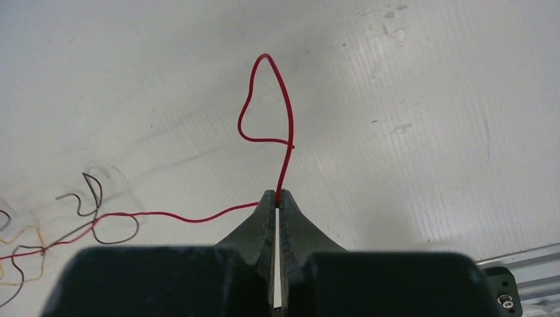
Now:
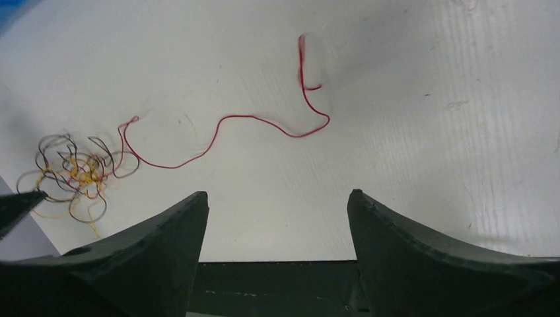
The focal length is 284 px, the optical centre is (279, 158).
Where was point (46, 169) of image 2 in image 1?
out of view
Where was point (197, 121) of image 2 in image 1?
[131, 172]
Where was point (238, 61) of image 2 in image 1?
[174, 102]
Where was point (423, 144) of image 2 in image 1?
[377, 169]
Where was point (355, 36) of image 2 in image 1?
[299, 70]
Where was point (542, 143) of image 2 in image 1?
[476, 155]
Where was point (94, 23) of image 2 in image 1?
out of view
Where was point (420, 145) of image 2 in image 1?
[374, 170]
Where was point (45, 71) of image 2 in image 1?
out of view
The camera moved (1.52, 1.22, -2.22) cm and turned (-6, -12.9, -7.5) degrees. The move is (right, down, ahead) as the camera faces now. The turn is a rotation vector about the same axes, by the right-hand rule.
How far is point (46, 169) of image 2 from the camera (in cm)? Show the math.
Same point in image 1: out of view, so can't triangulate
Estimated depth ≈ 53.6 cm
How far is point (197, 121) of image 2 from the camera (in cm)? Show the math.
Same point in image 1: (131, 172)
Lens distortion: small
Corrected for the turn = (131, 172) rotated by (6, 12.9, 7.5) degrees = (206, 128)
Shift in x = 206 - 197 = 9 px, too small to triangulate
Estimated depth ≈ 35.3 cm
